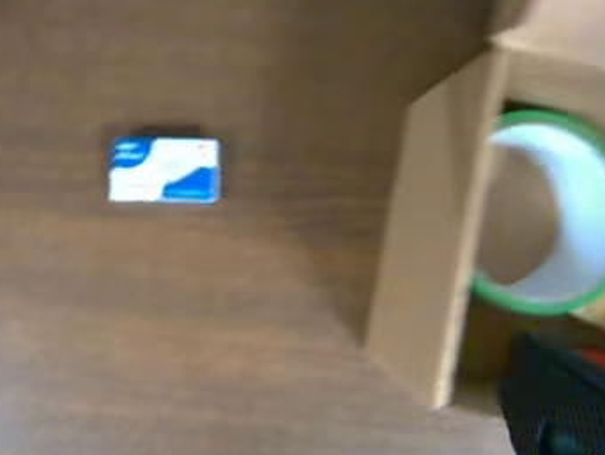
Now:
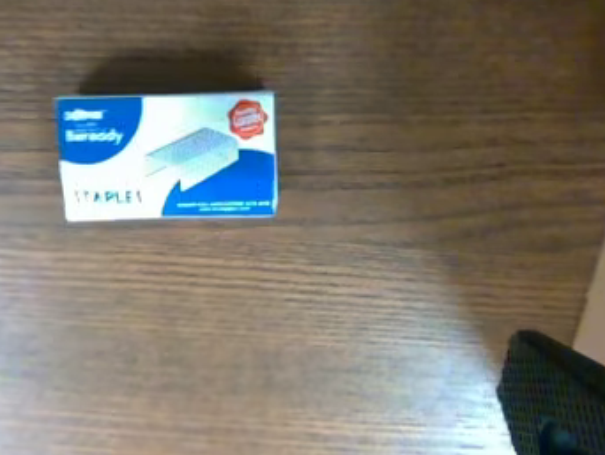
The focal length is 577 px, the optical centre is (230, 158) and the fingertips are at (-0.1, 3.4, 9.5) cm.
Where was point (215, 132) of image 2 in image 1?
[189, 156]
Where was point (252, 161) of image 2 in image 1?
[205, 172]
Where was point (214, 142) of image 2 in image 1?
[188, 161]
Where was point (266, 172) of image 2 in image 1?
[212, 177]
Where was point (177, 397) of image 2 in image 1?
[157, 316]
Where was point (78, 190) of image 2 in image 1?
[118, 183]
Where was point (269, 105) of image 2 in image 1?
[216, 145]
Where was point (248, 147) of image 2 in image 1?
[204, 165]
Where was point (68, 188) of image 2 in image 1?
[113, 182]
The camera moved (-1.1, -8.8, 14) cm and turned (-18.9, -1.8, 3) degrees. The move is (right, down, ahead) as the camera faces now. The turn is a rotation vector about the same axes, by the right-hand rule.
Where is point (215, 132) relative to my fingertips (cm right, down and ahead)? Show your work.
Same point in image 1: (189, 156)
Lens distortion: small
Corrected for the turn = (189, 156) rotated by (18.9, 1.8, -3) degrees = (200, -40)
Shift in y = -40 - 132 = -172 px
Pixels from centre = -40 - 158 = -198 px
Depth = (focal length * move down - pixels from centre * move ahead) / shift = (577 * (-8.8) - (-198) * 14) / (-172) = (-5077.6 - (-2772)) / (-172) = -2305.6 / (-172) = 13.4 cm
Right of the camera = (x - centre x) * depth / focal length = (215 - 230) * 13.4 / 577 = -0.3 cm
Down from the camera = (y - centre y) * depth / focal length = (132 - 158) * 13.4 / 577 = -0.6 cm
Offset = (right, down, depth) - fingertips = (-0.3, -0.6, 13.4) - (-0.1, 3.4, 9.5) = (-0.2, -4.0, 3.9) cm
Between the fingers? no
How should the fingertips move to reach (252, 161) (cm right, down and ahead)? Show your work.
Same point in image 1: (205, 172)
Lens distortion: small
Corrected for the turn = (205, 172) rotated by (18.9, 1.8, -3) degrees = (218, -23)
Shift in y = -23 - 161 = -184 px
Pixels from centre = -23 - 158 = -181 px
Depth = (focal length * move down - pixels from centre * move ahead) / shift = (577 * (-8.8) - (-181) * 14) / (-184) = (-5077.6 - (-2534)) / (-184) = -2543.6 / (-184) = 13.8 cm
Right of the camera = (x - centre x) * depth / focal length = (252 - 230) * 13.8 / 577 = 0.5 cm
Down from the camera = (y - centre y) * depth / focal length = (161 - 158) * 13.8 / 577 = 0.1 cm
Offset = (right, down, depth) - fingertips = (0.5, 0.1, 13.8) - (-0.1, 3.4, 9.5) = (0.6, -3.3, 4.3) cm
Between the fingers? no
